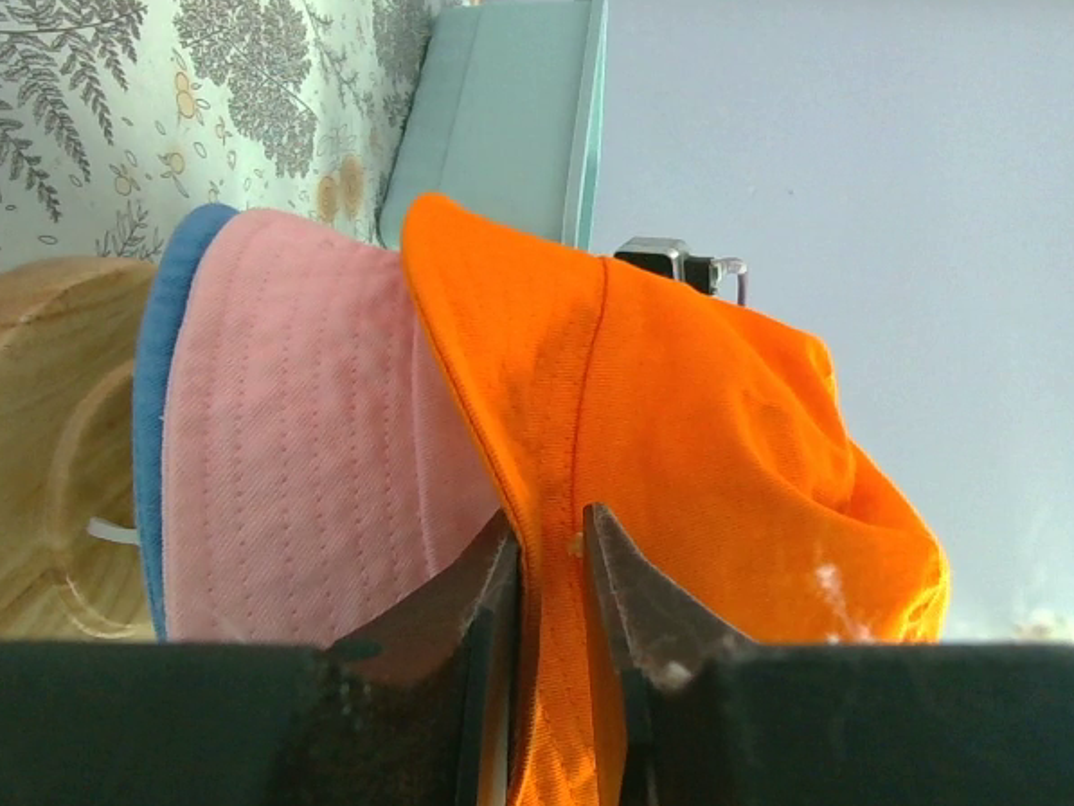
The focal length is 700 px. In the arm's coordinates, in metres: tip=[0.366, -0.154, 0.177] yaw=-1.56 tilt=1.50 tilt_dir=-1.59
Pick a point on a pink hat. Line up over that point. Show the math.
Pink hat: pixel (326, 483)
Spot straight below the gripper: (253, 492)
Gap right in the picture ≈ 0.007 m
Gap up in the picture ≈ -0.005 m
Picture right, in the arm's axes = (cos(yaw), sin(yaw)) = (cos(-1.56), sin(-1.56)) = (0.011, -1.000)
Picture up, in the arm's axes = (-sin(yaw), cos(yaw)) = (1.000, 0.011)
Move = gap right × picture right + gap up × picture up = 0.007 × (0.011, -1.000) + (-0.005) × (1.000, 0.011) = (-0.005, -0.007) m
New position = tip + move = (0.366, -0.154) + (-0.005, -0.007) = (0.361, -0.161) m
Distance to move = √((-0.005)² + (-0.007)²) = 0.009 m
Lined up before moving (within 0.02 m)? 0.009 < 0.02, so yes
